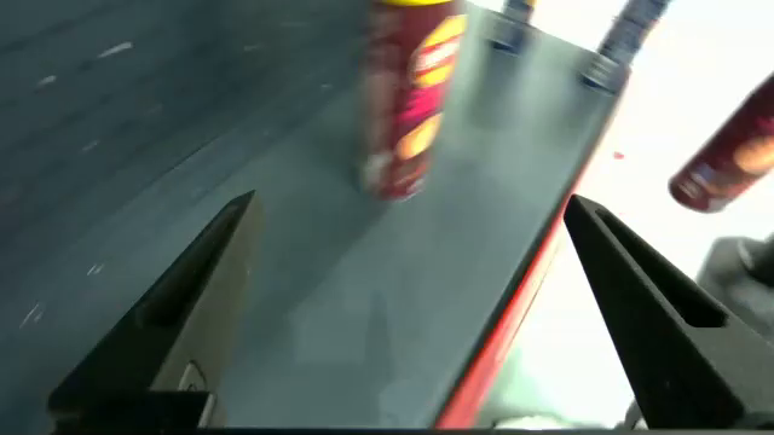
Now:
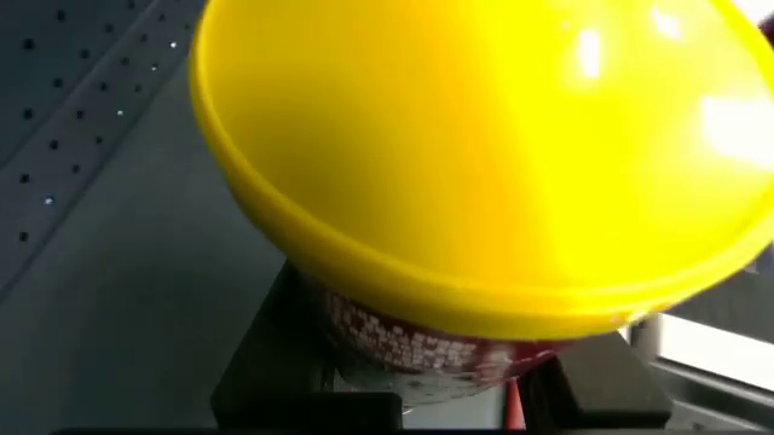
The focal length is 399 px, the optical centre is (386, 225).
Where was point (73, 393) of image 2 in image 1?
[298, 189]
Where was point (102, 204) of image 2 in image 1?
[328, 116]
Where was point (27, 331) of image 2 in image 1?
[284, 159]
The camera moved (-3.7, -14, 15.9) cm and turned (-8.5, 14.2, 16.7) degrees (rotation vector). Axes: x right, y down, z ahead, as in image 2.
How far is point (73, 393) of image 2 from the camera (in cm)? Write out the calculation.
Same point in image 1: (298, 189)
Lens distortion: small
Without the rotation = (298, 189) rotated by (8.5, -14.2, -16.7) degrees = (167, 168)
Disparity in y = 168 - 393 = -225 px
Pixels from centre = 168 - 225 = -57 px
Depth = (focal length * move down - pixels from centre * move ahead) / disparity = (399 * (-14) - (-57) * 15.9) / (-225) = (-5586 - (-906.3)) / (-225) = -4679.7 / (-225) = 20.8 cm
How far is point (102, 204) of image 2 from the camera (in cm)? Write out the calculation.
Same point in image 1: (328, 116)
Lens distortion: small
Without the rotation = (328, 116) rotated by (8.5, -14.2, -16.7) degrees = (173, 78)
Disparity in y = 78 - 204 = -126 px
Pixels from centre = 78 - 225 = -147 px
Depth = (focal length * move down - pixels from centre * move ahead) / disparity = (399 * (-14) - (-147) * 15.9) / (-126) = (-5586 - (-2337.3)) / (-126) = -3248.7 / (-126) = 25.8 cm
